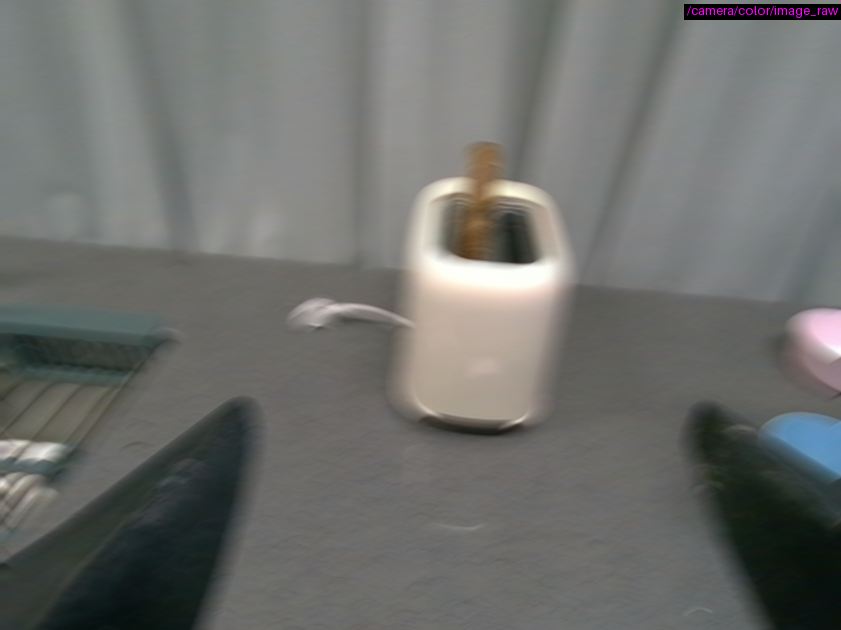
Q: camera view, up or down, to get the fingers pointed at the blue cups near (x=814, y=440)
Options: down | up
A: down
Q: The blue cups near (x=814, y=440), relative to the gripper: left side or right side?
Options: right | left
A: right
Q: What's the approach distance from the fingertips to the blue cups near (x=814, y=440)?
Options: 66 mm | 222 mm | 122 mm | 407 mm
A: 222 mm
